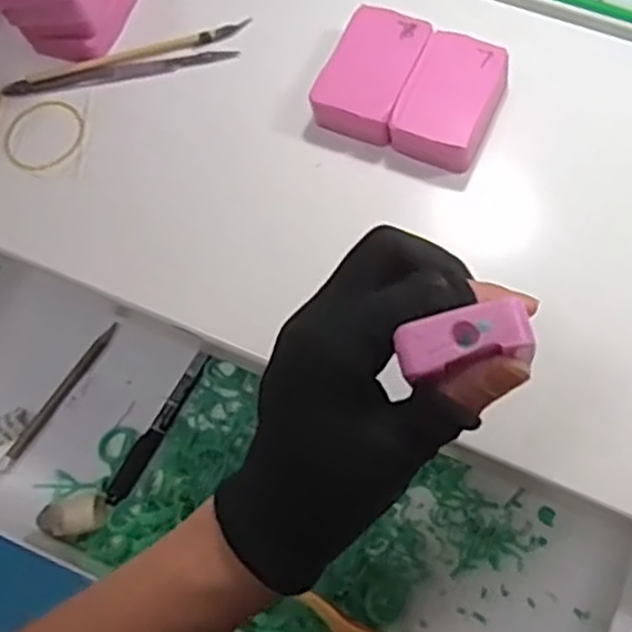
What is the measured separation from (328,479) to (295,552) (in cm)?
2.7

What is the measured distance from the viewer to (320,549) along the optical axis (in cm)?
27.4

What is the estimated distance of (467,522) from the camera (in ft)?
1.444

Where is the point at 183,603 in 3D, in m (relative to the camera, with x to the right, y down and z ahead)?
(-0.044, 0.103, 0.294)

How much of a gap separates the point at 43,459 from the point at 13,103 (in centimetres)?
21.4

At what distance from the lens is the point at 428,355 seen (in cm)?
24.6

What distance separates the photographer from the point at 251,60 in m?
0.452

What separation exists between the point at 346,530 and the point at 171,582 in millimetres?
70

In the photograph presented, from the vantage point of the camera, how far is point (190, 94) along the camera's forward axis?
45.1 centimetres

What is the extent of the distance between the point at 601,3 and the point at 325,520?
333mm

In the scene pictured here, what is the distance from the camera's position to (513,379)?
24.6cm

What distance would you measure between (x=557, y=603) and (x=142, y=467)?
10.26 inches

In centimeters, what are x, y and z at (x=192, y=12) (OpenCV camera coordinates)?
(-7.1, -18.4, 46.8)

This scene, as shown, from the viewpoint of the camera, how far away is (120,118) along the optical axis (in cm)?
45.1

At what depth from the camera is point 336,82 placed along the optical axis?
1.331 feet

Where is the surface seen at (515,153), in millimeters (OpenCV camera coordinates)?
(182, -147, 657)

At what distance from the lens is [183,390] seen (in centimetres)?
51.1
